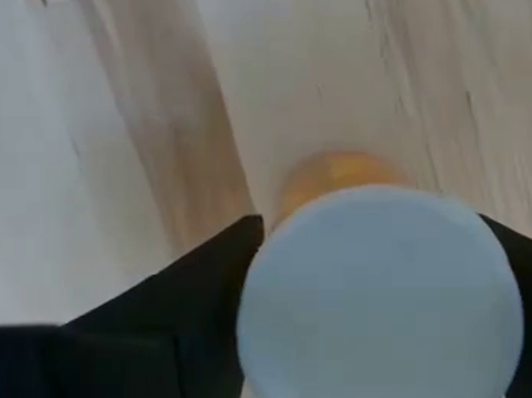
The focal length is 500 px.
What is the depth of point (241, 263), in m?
0.085
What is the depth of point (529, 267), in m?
0.079
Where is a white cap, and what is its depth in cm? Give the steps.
Position in the image: (381, 314)
Endpoints: (241, 303), (520, 303)
Apparent size = 520 - 241 = 279 px
True size ~ 4.2 cm
Depth = focal length * true size / apparent size = 500 * 4.2 / 279 = 7.5 cm
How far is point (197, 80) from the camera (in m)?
0.133
